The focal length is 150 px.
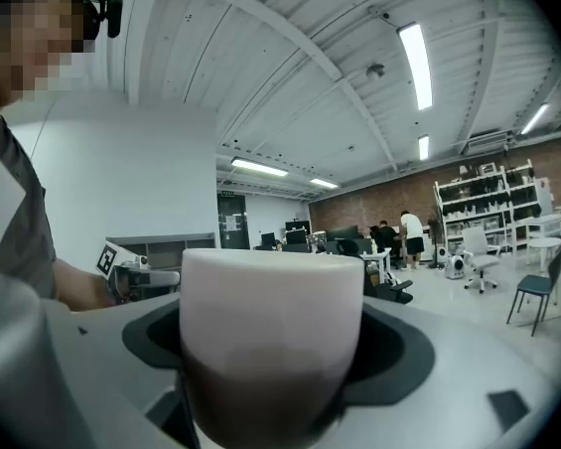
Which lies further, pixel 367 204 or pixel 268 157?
pixel 367 204

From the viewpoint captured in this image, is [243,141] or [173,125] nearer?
[173,125]

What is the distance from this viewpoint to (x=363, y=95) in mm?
1509

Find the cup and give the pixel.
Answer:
[271,316]

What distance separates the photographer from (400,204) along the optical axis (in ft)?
12.95

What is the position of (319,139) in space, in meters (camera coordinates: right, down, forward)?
(0.737, -1.569, 2.534)

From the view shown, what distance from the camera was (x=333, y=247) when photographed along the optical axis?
256.0cm

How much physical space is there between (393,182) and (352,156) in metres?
2.00

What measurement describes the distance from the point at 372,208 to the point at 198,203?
5.11 meters

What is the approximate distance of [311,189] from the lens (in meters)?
4.98

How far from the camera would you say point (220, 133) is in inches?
79.49

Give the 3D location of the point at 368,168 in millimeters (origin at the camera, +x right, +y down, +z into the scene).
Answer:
(2671, -1664, 4035)

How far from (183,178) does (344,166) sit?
389.7 centimetres

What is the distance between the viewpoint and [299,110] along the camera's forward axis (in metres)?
1.80

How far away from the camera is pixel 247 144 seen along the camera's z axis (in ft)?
7.98

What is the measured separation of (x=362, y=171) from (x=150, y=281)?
205.56 inches

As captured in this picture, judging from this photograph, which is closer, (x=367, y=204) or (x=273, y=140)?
(x=273, y=140)

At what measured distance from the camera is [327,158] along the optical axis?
130.56 inches
